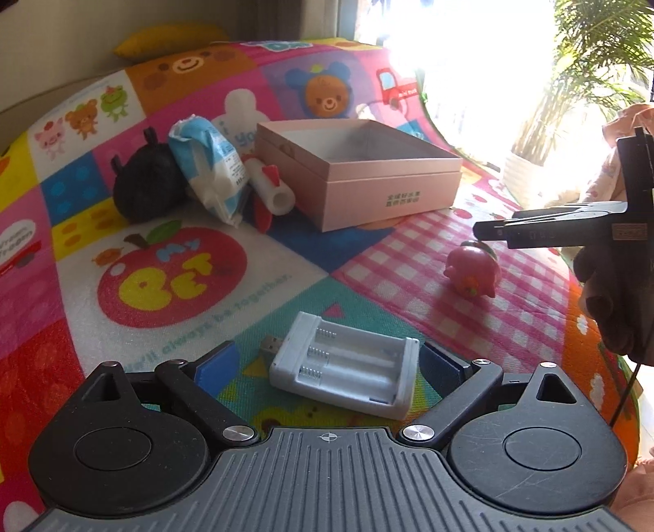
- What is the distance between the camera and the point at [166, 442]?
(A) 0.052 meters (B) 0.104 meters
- A
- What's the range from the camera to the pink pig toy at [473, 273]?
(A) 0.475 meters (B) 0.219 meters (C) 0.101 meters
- B
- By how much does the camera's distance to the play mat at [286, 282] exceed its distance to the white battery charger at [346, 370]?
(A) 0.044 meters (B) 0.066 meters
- B
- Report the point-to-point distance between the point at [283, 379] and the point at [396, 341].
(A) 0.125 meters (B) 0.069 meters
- B
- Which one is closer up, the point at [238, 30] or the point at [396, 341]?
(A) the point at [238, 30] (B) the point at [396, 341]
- B
